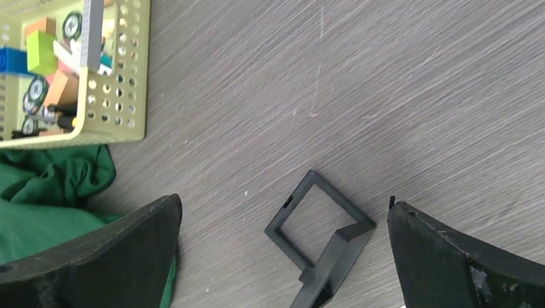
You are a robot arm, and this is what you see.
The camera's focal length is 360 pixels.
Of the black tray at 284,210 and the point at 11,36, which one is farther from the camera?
The point at 11,36 sits farther back.
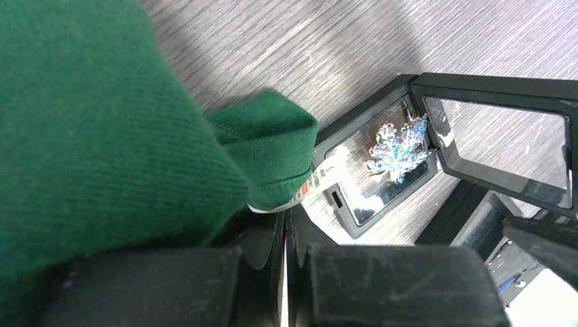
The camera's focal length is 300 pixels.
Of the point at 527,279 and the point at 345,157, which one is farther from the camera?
The point at 527,279 sits farther back.
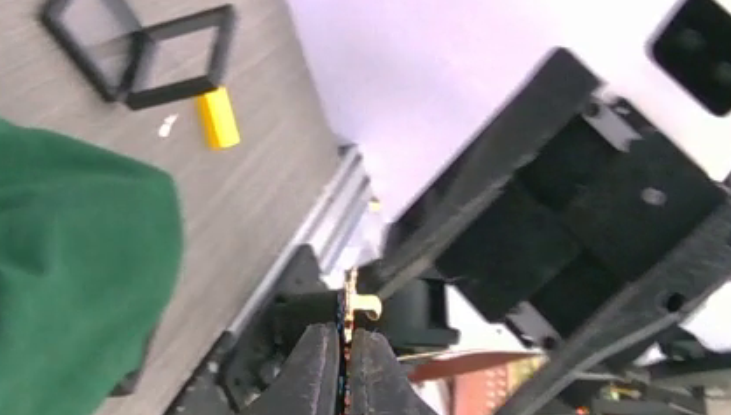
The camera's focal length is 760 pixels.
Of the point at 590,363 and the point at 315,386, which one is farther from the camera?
The point at 590,363 sits farther back.
